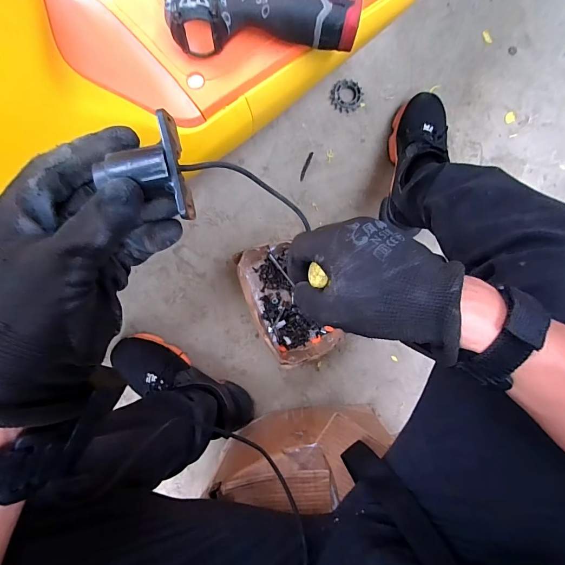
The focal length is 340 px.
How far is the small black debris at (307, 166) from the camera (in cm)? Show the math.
Endpoints: (312, 151), (300, 180)
Physical span ≈ 6.3 cm
Span in the image = √((312 - 300)² + (180 - 151)²) = 31 px
Depth = focal length · physical span / span in the image = 340 · 6.3 / 31 = 69.1 cm
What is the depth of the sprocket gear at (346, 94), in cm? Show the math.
Endpoints: (346, 79), (346, 113)
Physical span ≈ 6.9 cm
Span in the image = 113 - 79 = 34 px
Depth = focal length · physical span / span in the image = 340 · 6.9 / 34 = 69.0 cm
